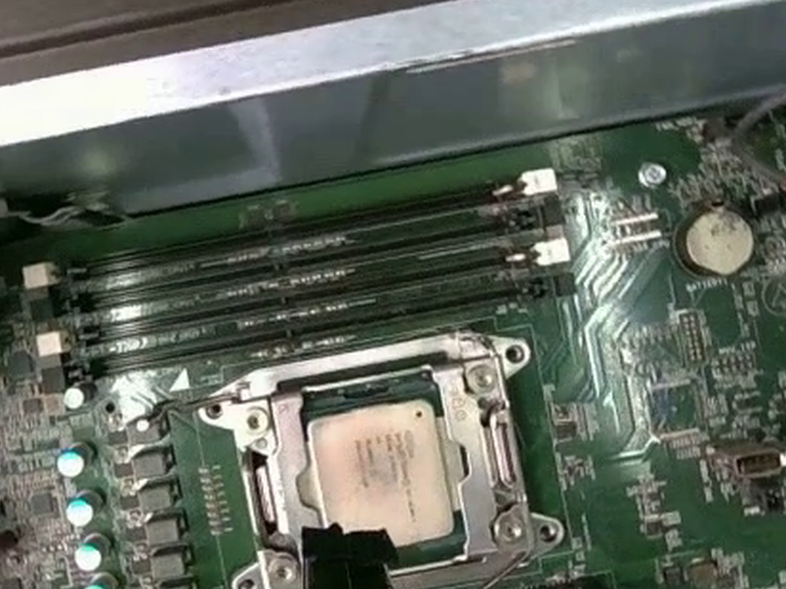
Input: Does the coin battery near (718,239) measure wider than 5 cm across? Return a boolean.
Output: False
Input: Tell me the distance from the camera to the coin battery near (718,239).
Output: Approximately 22.5 cm
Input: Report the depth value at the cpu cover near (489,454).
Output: Approximately 22.5 cm
